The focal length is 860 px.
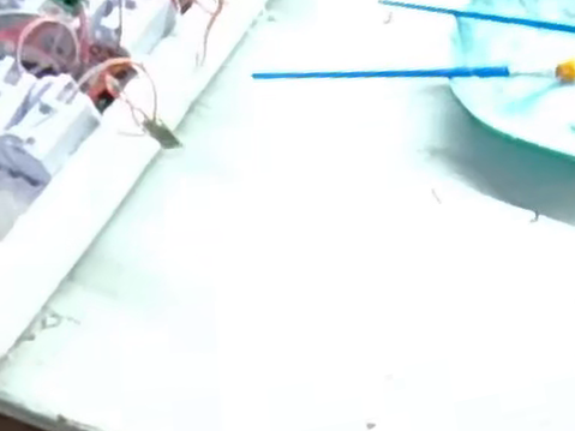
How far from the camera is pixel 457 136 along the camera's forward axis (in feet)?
1.370

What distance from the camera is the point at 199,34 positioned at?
0.433 meters

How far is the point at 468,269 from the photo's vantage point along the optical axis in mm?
384

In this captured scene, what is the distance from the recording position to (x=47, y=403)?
0.385 meters

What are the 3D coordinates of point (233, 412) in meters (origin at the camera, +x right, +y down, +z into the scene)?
(-0.021, 0.082, 0.365)

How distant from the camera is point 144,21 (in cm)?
41.6

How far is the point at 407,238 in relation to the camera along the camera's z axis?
399mm

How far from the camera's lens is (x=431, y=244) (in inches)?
15.50

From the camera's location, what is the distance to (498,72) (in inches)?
16.31

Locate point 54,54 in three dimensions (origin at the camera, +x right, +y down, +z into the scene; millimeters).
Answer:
(-106, -75, 433)

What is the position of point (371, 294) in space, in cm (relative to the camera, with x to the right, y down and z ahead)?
(3.8, 3.5, 38.4)

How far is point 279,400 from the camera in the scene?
14.38 inches
